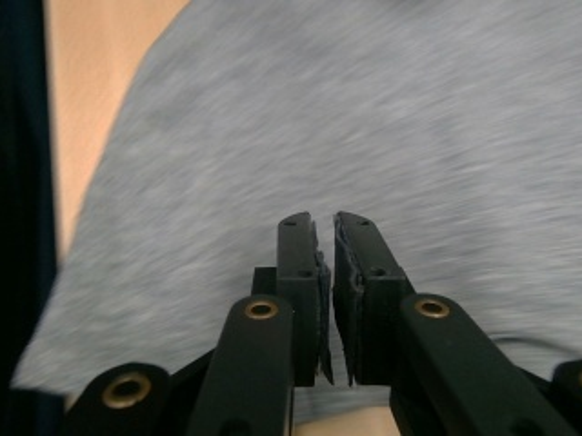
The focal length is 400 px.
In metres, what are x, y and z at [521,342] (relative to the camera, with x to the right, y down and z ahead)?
(0.070, 0.038, 0.120)

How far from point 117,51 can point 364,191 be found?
11.8 centimetres

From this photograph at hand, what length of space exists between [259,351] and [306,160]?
0.098m

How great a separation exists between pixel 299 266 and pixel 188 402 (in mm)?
32

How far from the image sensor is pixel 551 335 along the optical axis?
124mm

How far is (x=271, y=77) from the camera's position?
6.35 inches

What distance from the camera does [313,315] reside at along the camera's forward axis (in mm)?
77

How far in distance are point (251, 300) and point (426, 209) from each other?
0.298 feet

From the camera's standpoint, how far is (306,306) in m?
0.076

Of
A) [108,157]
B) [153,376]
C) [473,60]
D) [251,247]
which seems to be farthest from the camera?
[473,60]

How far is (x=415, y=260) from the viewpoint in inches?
5.25

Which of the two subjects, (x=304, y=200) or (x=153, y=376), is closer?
(x=153, y=376)

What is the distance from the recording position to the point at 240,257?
12.2cm

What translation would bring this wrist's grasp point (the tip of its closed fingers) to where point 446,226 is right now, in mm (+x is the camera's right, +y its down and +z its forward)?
(46, -4, 27)

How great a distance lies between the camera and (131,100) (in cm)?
15.5

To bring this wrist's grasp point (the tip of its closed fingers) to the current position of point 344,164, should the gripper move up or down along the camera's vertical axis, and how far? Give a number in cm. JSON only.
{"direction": "up", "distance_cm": 2.6}

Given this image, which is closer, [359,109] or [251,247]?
[251,247]

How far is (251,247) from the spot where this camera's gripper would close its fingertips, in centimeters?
2.3

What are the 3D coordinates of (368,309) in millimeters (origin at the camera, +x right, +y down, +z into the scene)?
(15, 17, 75)

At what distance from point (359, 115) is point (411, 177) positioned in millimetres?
32

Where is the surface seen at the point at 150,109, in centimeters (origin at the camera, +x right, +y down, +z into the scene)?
(-5.5, -4.2, 15.4)

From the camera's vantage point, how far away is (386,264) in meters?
0.079

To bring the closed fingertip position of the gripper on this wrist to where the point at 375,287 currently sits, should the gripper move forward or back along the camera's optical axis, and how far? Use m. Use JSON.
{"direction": "back", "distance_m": 0.038}

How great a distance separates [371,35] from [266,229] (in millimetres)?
104

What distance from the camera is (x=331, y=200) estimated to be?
0.138 m

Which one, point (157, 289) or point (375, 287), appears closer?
point (375, 287)

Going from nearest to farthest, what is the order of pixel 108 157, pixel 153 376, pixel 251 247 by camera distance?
pixel 153 376
pixel 251 247
pixel 108 157
